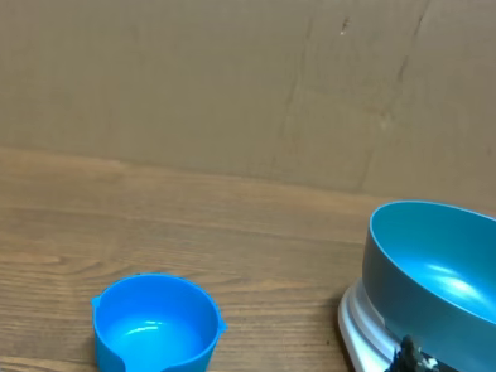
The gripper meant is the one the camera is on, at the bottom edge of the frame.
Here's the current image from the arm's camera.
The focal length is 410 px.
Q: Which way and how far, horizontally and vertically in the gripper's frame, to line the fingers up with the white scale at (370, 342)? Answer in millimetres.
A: It's 131 millimetres to the right and 151 millimetres down.
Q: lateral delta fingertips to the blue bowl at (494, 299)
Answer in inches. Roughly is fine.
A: 10 inches to the right, approximately.
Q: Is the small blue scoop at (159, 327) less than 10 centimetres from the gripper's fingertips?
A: no
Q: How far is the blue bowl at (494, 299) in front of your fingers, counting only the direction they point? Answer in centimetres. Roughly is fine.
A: Roughly 22 centimetres.
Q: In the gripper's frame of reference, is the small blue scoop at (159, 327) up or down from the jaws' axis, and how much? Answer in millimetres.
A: Move the gripper 140 millimetres down.
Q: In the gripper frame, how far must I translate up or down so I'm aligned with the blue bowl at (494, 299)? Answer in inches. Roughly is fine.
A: For the arm to point straight at the blue bowl at (494, 299), its up/down shift in gripper coordinates is 6 inches down.
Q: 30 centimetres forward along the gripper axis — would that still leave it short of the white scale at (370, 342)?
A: no
